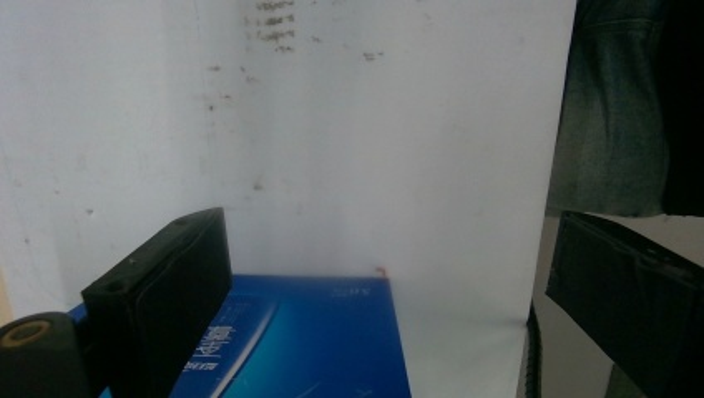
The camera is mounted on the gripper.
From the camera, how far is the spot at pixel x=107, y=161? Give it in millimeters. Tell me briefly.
312mm, roughly.
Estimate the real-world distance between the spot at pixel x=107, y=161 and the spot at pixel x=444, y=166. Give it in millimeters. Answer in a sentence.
I'd say 294mm.
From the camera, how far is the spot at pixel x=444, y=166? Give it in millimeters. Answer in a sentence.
That's 315mm.
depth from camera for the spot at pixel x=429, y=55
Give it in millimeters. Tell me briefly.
293mm, roughly.
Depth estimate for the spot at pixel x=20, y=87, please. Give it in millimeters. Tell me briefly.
Depth: 296mm.
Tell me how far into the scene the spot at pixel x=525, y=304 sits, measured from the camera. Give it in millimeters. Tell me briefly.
Roughly 350mm from the viewpoint.
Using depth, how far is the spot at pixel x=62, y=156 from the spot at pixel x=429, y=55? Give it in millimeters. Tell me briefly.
Somewhere around 325mm.
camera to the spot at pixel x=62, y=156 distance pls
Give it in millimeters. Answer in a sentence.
I'd estimate 311mm.
